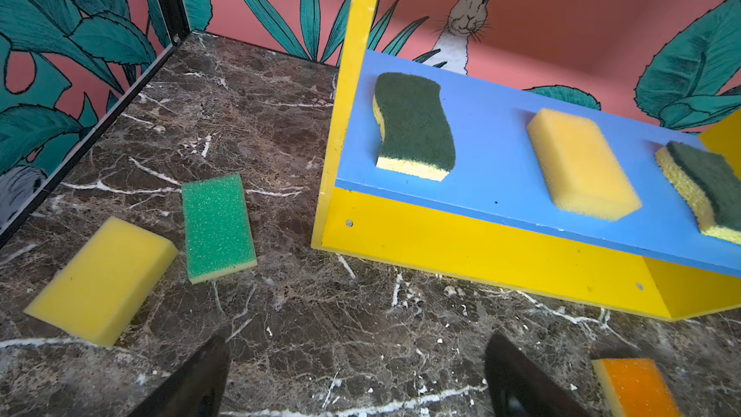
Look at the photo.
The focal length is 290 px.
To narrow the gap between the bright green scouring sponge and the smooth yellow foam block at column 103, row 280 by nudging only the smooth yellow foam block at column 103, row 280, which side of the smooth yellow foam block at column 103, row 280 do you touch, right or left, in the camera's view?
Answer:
left
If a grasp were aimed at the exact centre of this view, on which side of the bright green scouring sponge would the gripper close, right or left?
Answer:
right
